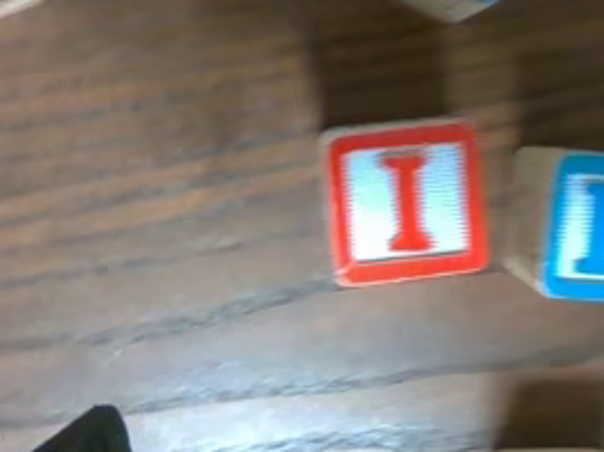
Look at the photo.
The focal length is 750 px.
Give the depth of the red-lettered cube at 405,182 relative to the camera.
14.5 centimeters from the camera.
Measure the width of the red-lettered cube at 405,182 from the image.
About 3.0 centimeters, judging by the image.
